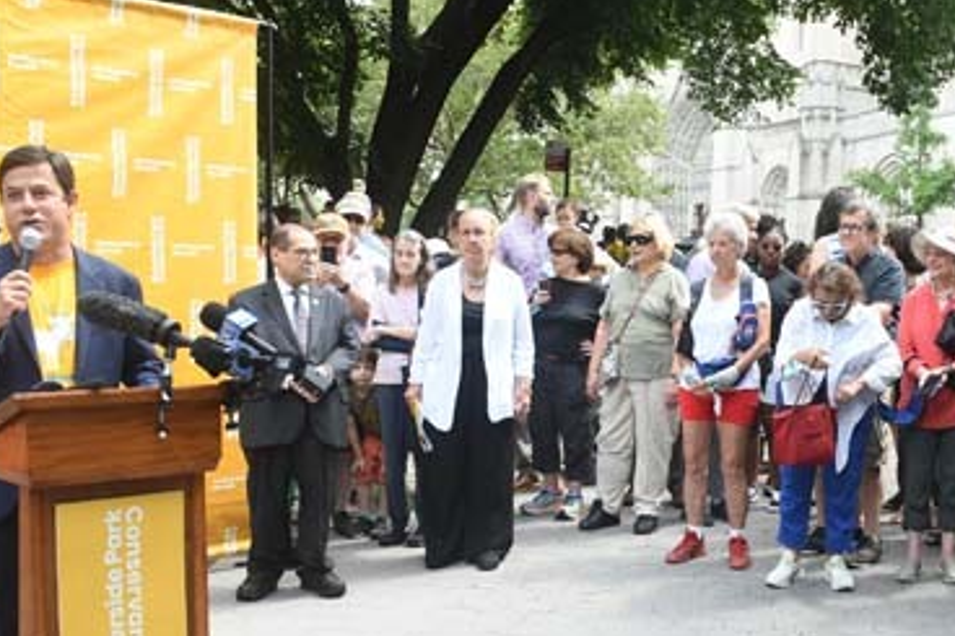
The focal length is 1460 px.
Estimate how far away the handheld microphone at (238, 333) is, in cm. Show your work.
Opposite edges: (201, 310), (275, 352)
Actual span across the line of sight ~ 23.3 cm
Span in pixels = sqrt((275 - 201)**2 + (352 - 310)**2) = 85 px
Distance = focal length * actual span / span in pixels = 1460 * 23.3 / 85 = 400.2 cm
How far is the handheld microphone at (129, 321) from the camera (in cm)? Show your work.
Opposite edges: (80, 302), (191, 340)
Actual span across the line of sight ~ 31.4 cm
Span in pixels = sqrt((191 - 80)**2 + (340 - 302)**2) = 117 px
Distance = focal length * actual span / span in pixels = 1460 * 31.4 / 117 = 391.8 cm
